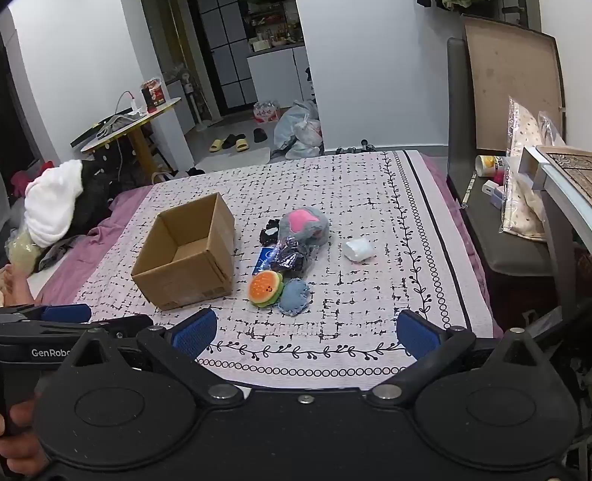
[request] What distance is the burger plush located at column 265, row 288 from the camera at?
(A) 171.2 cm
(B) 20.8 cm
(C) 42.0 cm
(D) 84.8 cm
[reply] (C)
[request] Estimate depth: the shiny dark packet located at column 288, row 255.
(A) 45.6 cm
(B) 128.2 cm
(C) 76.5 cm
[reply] (A)
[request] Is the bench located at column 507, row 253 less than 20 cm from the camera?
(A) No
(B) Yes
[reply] (A)
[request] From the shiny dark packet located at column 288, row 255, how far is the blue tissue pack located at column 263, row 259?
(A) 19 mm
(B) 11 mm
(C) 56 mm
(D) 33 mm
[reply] (C)
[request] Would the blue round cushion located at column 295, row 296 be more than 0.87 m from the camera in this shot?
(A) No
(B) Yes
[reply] (A)
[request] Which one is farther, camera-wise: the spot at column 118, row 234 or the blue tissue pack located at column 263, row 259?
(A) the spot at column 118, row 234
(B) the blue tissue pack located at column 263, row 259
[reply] (A)
